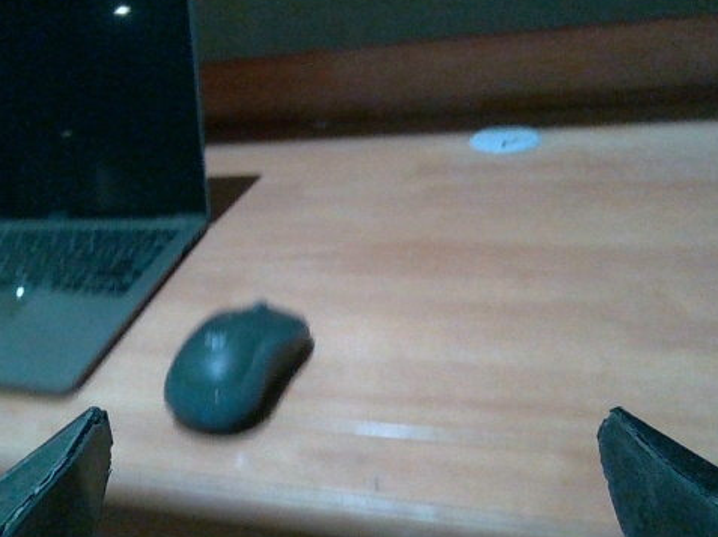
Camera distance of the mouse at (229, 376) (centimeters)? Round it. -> It's roughly 29 cm from the lens.
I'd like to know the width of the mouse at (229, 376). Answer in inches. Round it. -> About 2 in across.
